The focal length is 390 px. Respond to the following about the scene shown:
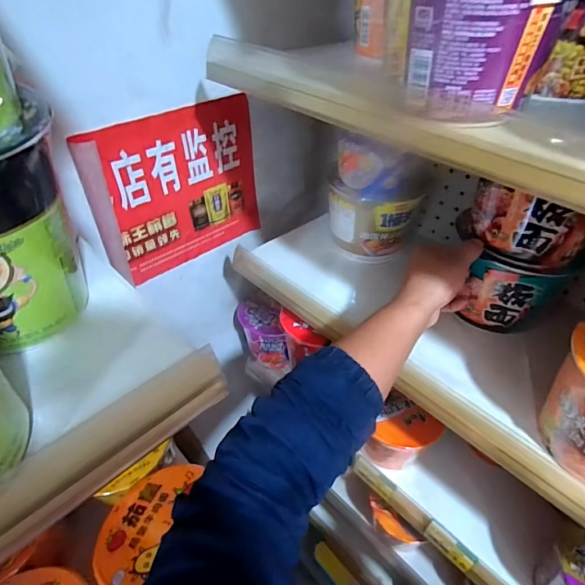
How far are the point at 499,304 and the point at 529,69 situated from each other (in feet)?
0.84

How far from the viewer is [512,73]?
0.26 metres

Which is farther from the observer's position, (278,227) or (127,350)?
(278,227)

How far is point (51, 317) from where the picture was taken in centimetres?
22.8

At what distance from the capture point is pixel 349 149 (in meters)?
0.51

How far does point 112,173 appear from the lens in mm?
467

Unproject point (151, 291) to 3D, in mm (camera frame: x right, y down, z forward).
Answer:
(-208, 0, 577)

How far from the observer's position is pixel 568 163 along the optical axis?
0.24 meters

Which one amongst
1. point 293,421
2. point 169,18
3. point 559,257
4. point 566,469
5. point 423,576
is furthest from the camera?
point 423,576

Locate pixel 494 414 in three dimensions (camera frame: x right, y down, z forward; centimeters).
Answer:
(20.3, 12.3, 38.0)

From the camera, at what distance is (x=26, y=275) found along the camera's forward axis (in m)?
0.20

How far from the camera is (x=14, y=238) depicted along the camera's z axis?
18.4cm

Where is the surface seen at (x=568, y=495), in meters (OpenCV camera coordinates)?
(0.244, 0.180, 0.328)

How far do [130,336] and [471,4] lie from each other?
0.920 feet

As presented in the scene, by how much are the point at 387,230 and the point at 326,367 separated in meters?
0.27

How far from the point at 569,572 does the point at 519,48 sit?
1.654 feet

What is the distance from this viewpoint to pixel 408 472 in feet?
1.90

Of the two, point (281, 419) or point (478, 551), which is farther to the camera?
point (478, 551)

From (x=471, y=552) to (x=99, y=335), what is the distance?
1.750ft

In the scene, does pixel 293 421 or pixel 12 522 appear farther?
pixel 293 421

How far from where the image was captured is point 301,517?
295mm

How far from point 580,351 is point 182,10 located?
521mm

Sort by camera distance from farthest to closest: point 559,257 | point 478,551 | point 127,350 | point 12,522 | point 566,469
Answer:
1. point 478,551
2. point 559,257
3. point 566,469
4. point 127,350
5. point 12,522
